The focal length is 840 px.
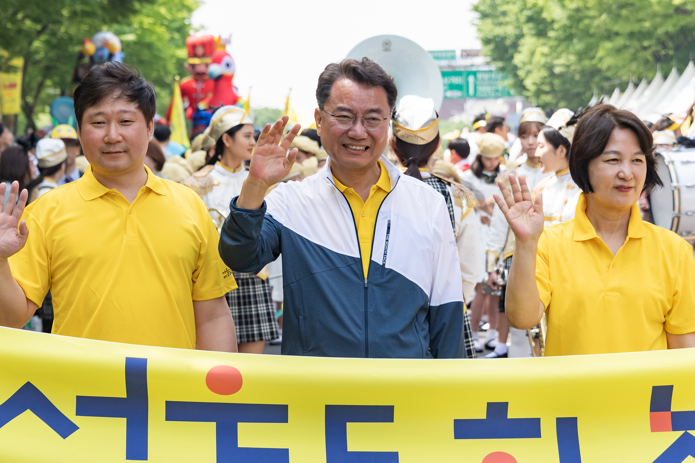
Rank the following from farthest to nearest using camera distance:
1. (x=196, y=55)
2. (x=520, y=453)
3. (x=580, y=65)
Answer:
1. (x=580, y=65)
2. (x=196, y=55)
3. (x=520, y=453)

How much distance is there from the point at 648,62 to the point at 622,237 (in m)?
39.2

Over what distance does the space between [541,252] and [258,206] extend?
1.09 meters

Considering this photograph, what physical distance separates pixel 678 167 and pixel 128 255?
6.30 metres

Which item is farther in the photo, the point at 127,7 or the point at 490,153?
the point at 127,7

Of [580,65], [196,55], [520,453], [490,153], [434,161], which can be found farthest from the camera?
[580,65]

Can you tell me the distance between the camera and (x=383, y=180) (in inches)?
117

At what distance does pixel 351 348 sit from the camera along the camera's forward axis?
2.80 m

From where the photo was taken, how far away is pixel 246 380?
8.93 feet

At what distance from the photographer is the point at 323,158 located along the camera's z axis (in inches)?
353

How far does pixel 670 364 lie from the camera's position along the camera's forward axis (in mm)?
2734

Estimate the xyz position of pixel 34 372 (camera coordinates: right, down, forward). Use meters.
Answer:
(-1.01, 0.46, 2.74)

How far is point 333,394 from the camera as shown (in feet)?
8.92

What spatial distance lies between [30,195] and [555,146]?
4.14 metres

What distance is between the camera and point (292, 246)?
288cm

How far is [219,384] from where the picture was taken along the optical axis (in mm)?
2718

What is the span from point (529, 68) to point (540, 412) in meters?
51.1

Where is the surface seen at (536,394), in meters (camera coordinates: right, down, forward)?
(0.61, 0.53, 2.72)

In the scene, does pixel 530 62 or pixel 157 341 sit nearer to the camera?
pixel 157 341

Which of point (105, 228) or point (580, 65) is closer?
point (105, 228)

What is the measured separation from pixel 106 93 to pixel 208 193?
3.00 metres

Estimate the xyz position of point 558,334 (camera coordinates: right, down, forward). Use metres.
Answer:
(0.76, 0.37, 3.05)

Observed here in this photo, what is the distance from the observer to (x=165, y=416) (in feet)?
8.88
